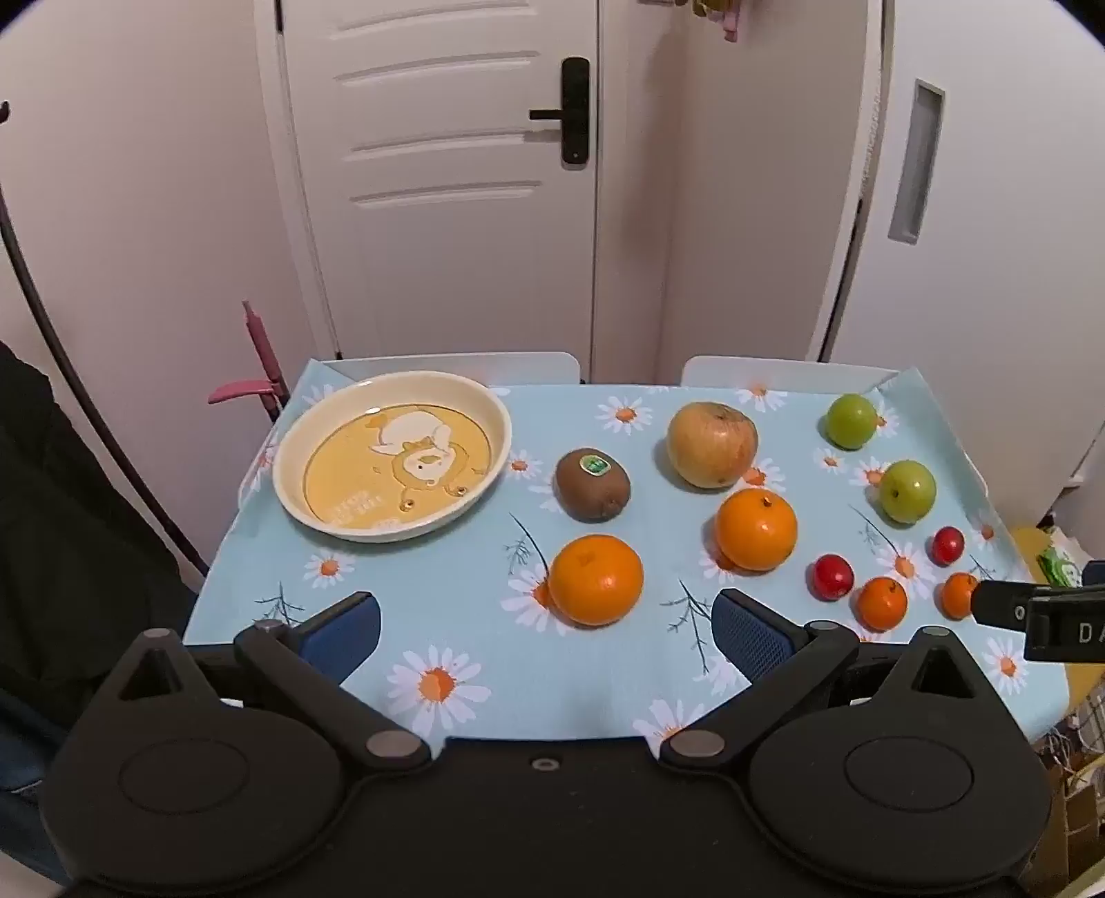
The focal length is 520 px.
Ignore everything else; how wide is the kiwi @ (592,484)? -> ~6.1 cm.
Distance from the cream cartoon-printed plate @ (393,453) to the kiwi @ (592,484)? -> ~18.4 cm.
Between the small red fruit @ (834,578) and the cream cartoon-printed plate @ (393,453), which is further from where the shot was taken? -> The cream cartoon-printed plate.
